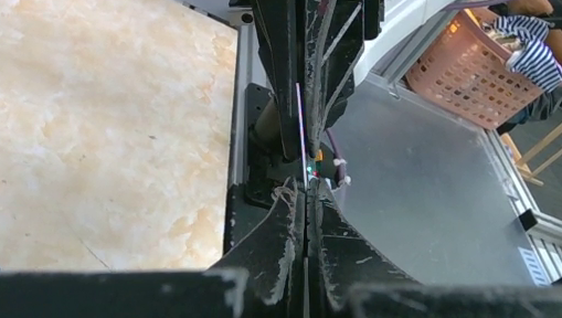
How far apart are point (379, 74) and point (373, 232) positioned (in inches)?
15.36

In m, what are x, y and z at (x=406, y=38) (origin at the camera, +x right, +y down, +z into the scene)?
(0.224, -0.214, 0.822)

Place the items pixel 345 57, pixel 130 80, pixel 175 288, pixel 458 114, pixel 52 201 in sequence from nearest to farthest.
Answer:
pixel 175 288
pixel 345 57
pixel 52 201
pixel 130 80
pixel 458 114

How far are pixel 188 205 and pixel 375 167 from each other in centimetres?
30.2

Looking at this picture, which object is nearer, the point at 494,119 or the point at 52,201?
the point at 52,201

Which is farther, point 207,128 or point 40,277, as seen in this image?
point 207,128

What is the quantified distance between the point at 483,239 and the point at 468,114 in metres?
0.322

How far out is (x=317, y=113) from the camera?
0.184 meters

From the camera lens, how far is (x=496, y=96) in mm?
882

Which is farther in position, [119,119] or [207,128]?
[207,128]

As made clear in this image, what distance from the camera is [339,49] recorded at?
221 millimetres

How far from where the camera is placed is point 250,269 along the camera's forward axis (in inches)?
3.24

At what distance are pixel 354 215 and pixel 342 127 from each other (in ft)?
0.530

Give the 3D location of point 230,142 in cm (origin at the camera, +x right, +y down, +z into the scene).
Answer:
(-5.7, -1.9, 55.2)

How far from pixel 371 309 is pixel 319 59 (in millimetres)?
157

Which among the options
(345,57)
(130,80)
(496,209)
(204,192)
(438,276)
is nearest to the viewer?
(345,57)

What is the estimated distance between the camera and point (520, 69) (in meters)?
0.808

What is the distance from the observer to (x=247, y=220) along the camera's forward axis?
1.590 feet

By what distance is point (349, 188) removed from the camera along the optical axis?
0.602m

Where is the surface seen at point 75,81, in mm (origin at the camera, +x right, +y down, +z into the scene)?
(-207, -79, 489)

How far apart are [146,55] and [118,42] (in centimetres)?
3.4

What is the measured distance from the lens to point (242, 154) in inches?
21.40

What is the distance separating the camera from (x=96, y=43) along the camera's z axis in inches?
21.28
